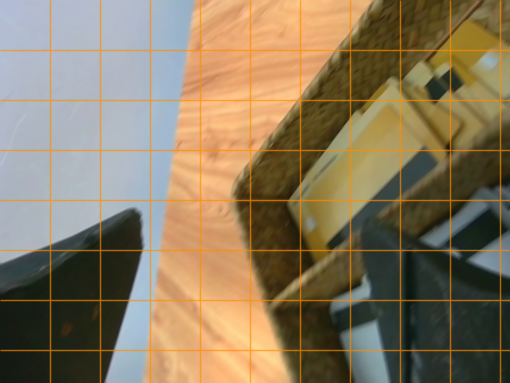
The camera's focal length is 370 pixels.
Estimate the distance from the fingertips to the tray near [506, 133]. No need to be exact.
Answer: 10 cm.
